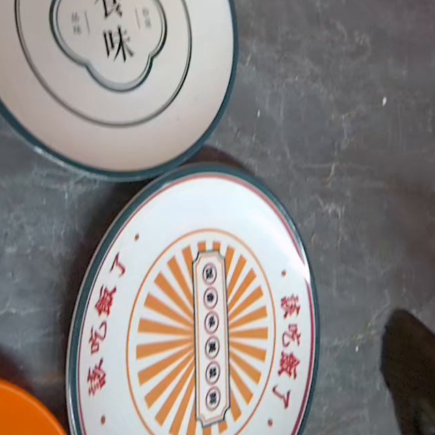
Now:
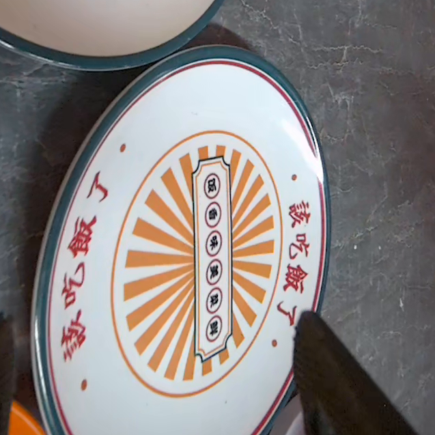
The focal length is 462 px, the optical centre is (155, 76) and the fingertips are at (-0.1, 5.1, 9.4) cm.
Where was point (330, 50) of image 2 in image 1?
[317, 167]
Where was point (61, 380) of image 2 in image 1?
[86, 410]
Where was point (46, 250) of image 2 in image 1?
[79, 307]
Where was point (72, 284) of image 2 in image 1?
[96, 336]
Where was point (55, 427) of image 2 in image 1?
out of view
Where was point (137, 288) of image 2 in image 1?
[147, 350]
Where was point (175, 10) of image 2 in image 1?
[177, 137]
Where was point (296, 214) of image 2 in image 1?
[287, 306]
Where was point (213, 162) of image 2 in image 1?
[210, 254]
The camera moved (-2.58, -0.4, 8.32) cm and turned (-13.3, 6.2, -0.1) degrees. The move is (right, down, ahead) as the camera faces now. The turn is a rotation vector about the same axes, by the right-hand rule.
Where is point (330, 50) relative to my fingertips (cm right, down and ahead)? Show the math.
Same point in image 1: (317, 167)
Lens distortion: small
With the camera's turn undone = (317, 167) rotated by (13.3, -6.2, 0.1) degrees = (260, 58)
Disparity in x = 260 - 330 = -70 px
Pixels from centre = 260 - 155 = 105 px
Depth = (focal length * move right - pixels from centre * move ahead) / disparity = (462 * (-2.58) - 105 * 8.32) / (-70) = (-1191.96 - 873.6) / (-70) = -2065.56 / (-70) = 29.5 cm
Right of the camera ~ 11.1 cm
Down from the camera ~ -1.5 cm
From the fingertips = (right, down, depth) - fingertips = (11.1, -1.5, 29.5) - (-0.1, 5.1, 9.4) = (11.2, -6.6, 20.1) cm
Between the fingers? no
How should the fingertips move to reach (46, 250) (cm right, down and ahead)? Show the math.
Same point in image 1: (79, 307)
Lens distortion: small, but non-square pixels can throw off triangulation
Estimated depth ~ 14.9 cm
Right of the camera ~ -3.5 cm
Down from the camera ~ 5.3 cm
From the fingertips = (right, down, depth) - fingertips = (-3.5, 5.3, 14.9) - (-0.1, 5.1, 9.4) = (-3.4, 0.2, 5.5) cm
Between the fingers? no
